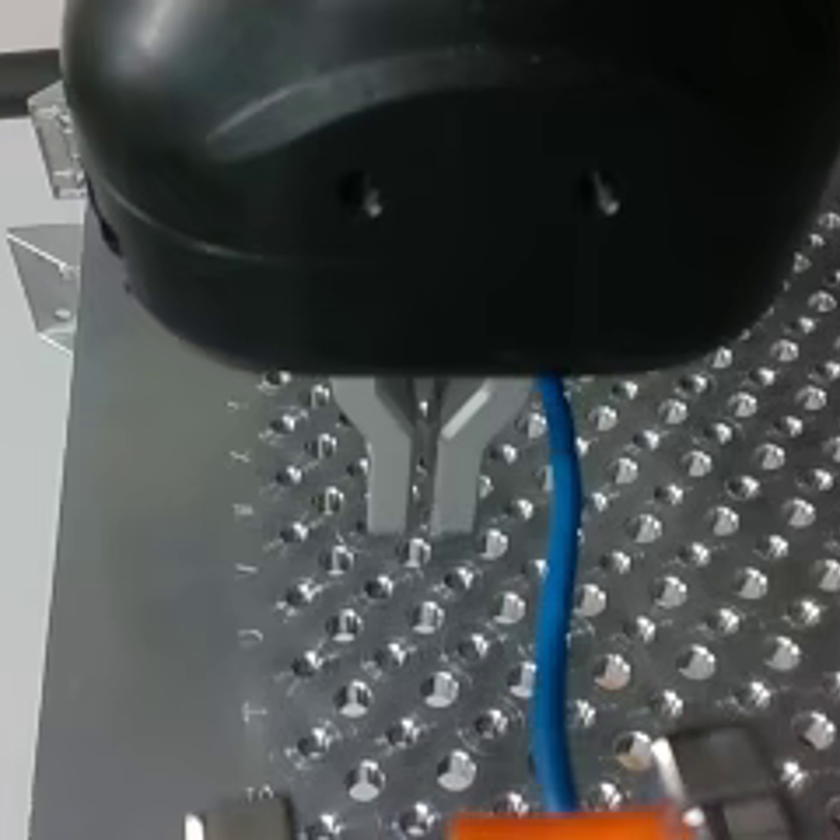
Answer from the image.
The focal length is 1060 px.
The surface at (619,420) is 0.0 cm above the tabletop.
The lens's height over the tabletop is 22.0 cm.
